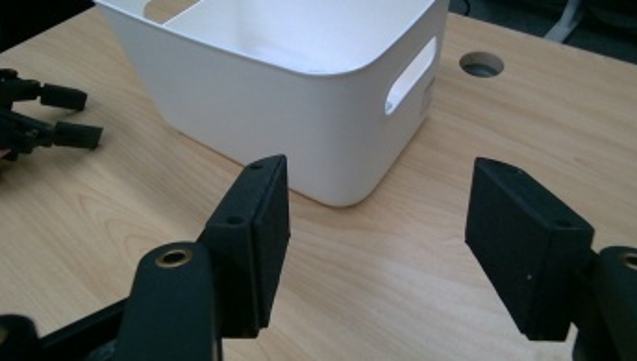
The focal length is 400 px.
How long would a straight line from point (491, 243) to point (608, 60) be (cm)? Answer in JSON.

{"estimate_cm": 47.0}

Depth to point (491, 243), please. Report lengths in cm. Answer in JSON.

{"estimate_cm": 9.0}

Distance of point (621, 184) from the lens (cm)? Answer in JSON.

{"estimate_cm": 32.8}

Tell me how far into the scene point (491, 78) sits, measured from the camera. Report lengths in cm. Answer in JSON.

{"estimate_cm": 42.9}

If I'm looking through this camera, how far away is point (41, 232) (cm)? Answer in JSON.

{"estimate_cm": 36.7}

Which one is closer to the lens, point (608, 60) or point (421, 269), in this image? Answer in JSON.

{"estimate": "point (421, 269)"}

